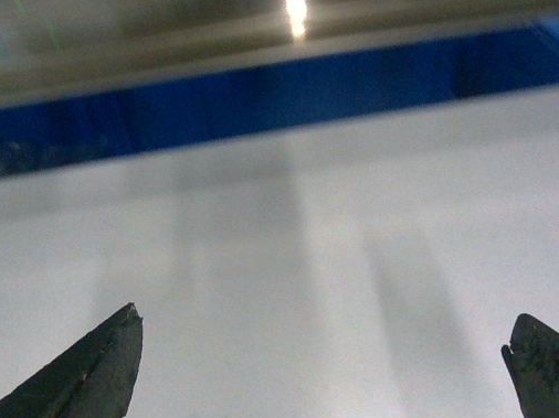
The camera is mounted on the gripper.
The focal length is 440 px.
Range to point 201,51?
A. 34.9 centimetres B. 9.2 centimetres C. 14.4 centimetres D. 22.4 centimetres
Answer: D
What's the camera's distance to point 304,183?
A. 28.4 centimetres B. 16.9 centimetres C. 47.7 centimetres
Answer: A
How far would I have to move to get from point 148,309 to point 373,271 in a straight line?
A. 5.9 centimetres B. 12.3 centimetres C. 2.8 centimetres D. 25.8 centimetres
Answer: B
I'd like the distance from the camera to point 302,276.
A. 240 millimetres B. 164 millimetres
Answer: A
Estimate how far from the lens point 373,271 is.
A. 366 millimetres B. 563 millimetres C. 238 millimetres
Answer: C
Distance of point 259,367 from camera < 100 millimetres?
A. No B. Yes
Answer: A
